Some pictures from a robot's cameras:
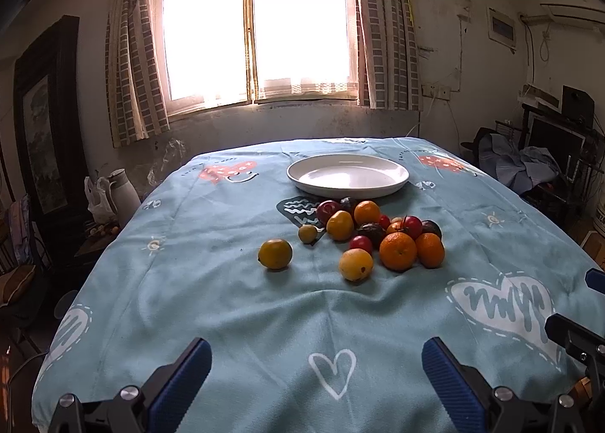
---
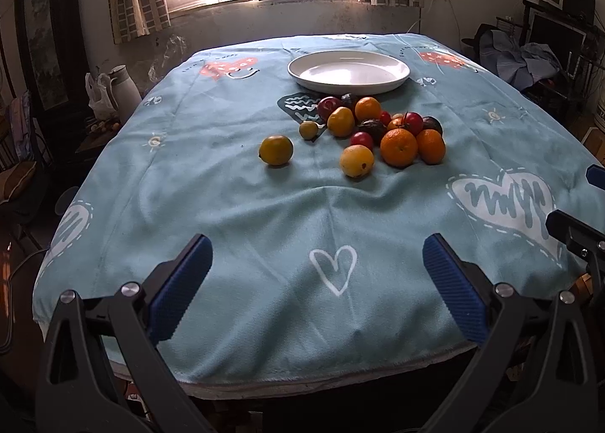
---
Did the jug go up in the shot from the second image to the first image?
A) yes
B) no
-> B)
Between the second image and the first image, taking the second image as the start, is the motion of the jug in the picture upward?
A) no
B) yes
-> A)
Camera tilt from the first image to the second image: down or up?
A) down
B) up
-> A)
